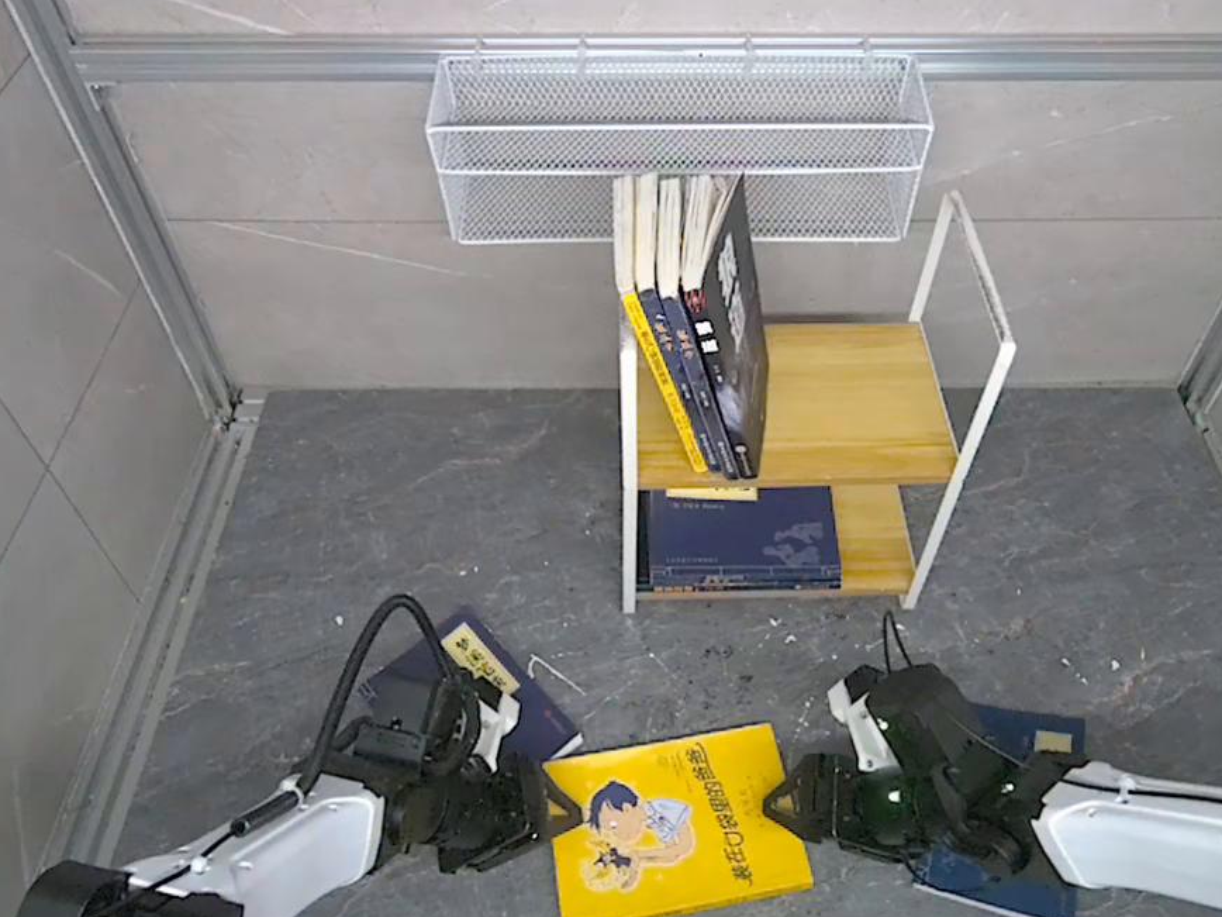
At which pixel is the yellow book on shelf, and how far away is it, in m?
(624, 196), 0.802 m
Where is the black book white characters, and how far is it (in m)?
(722, 300), 0.802 m
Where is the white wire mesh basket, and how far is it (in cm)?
(853, 138), 92.5 cm
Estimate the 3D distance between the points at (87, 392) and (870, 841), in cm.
83.5
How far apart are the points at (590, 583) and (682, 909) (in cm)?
34.3
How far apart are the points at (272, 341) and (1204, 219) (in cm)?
105.7
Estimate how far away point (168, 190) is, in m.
1.072
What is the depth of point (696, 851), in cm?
86.3
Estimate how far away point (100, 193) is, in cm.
101.9
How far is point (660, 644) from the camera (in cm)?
101.2
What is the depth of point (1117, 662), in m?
1.009
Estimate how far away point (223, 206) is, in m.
1.079
